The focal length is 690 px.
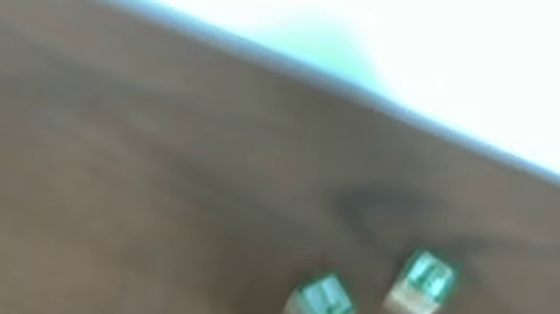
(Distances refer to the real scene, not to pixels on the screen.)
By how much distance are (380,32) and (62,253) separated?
0.27 metres

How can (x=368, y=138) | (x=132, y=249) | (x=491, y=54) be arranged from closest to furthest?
(x=132, y=249) < (x=491, y=54) < (x=368, y=138)

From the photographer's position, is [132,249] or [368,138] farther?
[368,138]

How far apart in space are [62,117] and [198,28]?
0.442ft

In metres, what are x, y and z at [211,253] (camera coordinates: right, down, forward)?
(-0.046, 0.065, 0.459)

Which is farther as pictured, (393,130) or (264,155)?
(393,130)

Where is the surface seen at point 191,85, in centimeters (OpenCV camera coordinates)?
(-6.6, -5.3, 53.6)

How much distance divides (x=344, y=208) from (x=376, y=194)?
2.9 cm

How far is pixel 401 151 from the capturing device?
533mm

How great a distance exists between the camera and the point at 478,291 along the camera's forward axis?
1.557 ft

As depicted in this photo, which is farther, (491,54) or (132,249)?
(491,54)

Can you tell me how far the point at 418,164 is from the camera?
1.737ft

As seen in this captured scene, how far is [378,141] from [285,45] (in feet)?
0.35

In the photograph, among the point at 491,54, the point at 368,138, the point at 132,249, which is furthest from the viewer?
the point at 368,138

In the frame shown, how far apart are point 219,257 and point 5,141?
0.552ft

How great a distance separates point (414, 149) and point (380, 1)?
0.12 meters

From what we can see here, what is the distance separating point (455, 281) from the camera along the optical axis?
1.565ft

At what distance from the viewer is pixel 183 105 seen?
0.52 m

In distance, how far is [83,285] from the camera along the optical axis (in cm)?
43.2

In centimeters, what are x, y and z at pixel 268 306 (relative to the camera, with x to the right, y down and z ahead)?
(-0.7, 9.8, 44.3)

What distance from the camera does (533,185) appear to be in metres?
0.54

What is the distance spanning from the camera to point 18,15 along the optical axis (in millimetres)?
546

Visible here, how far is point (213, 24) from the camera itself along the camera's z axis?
0.57 metres
